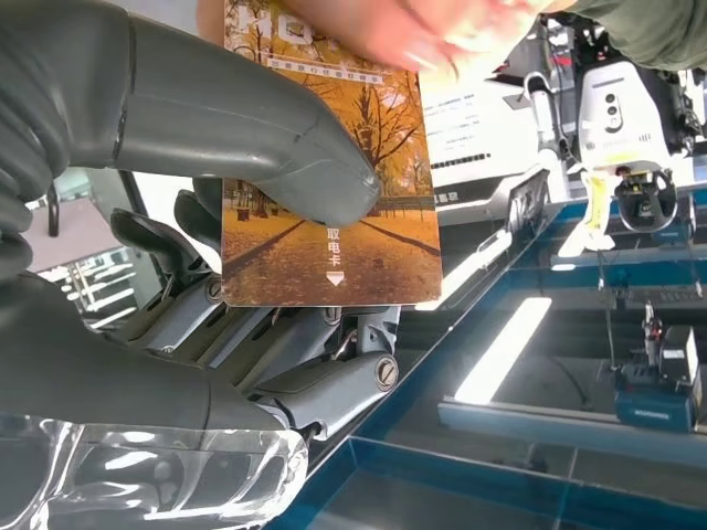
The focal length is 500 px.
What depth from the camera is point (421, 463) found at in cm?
242.3

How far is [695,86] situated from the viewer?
1613 mm

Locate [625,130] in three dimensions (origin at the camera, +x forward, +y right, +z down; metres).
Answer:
(1.650, 0.926, -0.457)

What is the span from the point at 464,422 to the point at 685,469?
3.238ft

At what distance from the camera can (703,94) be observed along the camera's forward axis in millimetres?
1614

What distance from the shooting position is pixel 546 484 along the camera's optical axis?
7.026 ft

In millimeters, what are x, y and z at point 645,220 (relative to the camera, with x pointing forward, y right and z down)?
(1921, 1156, -177)

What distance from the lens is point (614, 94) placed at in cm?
162.5

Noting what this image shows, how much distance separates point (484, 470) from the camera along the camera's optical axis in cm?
227.6

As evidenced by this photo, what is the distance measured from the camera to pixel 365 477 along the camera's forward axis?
2533mm

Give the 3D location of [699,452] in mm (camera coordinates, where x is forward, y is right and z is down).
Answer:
(2044, 1460, 790)

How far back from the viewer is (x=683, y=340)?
193.7 cm

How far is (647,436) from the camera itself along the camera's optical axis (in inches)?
83.65
